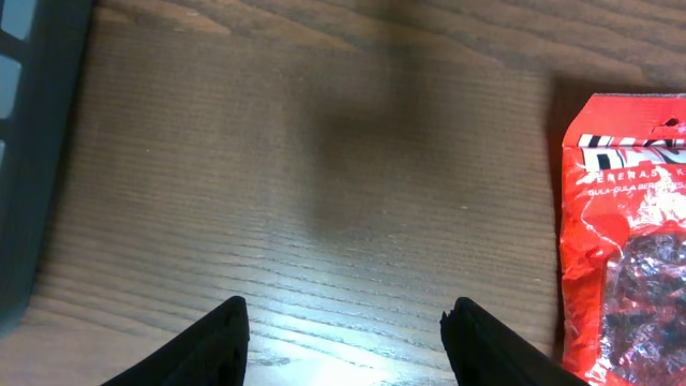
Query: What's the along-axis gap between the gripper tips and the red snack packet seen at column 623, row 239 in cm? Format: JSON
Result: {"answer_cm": 7.6}
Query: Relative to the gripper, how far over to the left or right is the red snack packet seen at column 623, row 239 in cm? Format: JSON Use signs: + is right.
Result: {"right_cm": 14.2}
